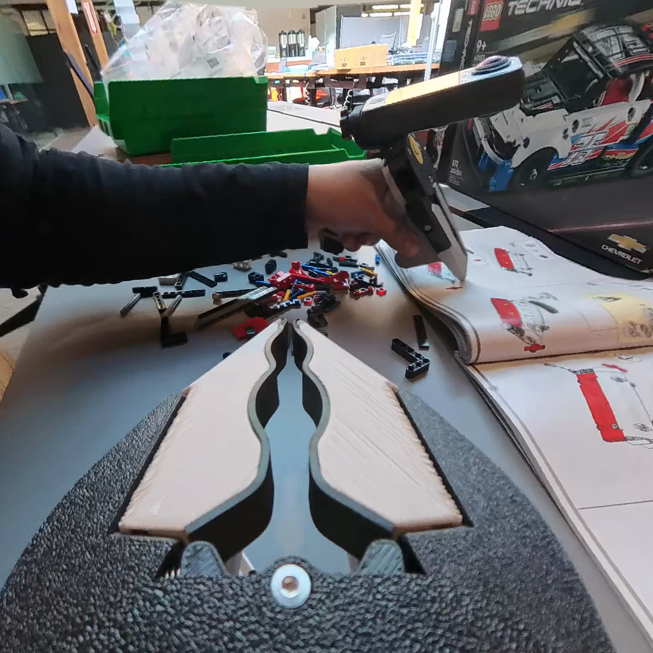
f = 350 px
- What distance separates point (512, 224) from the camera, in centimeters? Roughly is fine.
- Roughly 55 cm
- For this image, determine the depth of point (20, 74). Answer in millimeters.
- Roughly 4771 mm
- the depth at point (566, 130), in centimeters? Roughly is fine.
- Roughly 49 cm
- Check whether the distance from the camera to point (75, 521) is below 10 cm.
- Yes
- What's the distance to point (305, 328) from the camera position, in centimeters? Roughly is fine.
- Roughly 13 cm
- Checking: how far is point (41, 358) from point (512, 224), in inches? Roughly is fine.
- Roughly 24 in
